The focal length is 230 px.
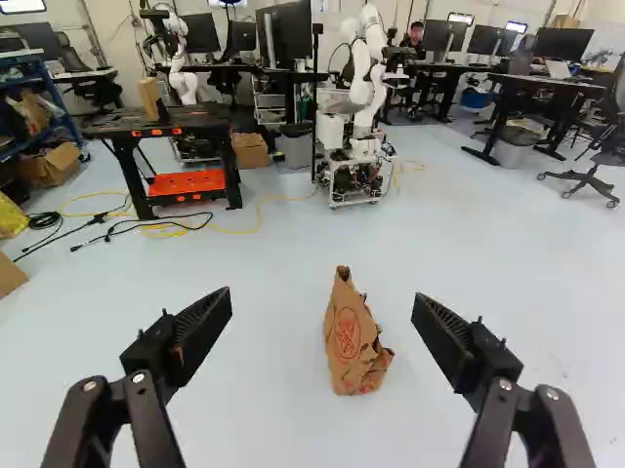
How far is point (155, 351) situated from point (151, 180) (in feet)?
7.22

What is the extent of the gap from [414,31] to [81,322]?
233.83 inches

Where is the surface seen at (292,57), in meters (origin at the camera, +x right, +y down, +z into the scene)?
(-0.243, -1.633, 2.040)

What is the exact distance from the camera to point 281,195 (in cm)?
204.4

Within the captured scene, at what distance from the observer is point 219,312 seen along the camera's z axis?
0.535ft

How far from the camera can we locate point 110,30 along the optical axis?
3444 millimetres

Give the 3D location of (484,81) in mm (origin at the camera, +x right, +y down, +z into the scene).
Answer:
(3165, -3116, 4434)

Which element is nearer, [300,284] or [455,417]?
[455,417]

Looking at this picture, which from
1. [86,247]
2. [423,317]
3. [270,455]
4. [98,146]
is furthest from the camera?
[98,146]

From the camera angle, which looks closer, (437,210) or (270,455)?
(270,455)

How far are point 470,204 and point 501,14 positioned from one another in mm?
5340

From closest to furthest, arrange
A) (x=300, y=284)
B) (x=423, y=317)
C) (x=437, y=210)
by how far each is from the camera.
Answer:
(x=423, y=317), (x=300, y=284), (x=437, y=210)

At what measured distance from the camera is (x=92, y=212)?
5.833 feet

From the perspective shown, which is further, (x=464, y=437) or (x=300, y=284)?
(x=300, y=284)

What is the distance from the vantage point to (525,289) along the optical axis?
131.2cm

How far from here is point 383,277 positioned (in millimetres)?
1353

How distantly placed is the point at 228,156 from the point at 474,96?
201.77 inches

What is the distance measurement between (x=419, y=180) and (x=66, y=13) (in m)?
5.40

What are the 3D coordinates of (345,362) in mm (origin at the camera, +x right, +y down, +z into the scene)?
(92, 439, 860)

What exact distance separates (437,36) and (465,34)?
0.49 m

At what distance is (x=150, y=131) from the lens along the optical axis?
1.30 m

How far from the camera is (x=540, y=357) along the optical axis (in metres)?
1.01

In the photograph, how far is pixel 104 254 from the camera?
4.689 ft
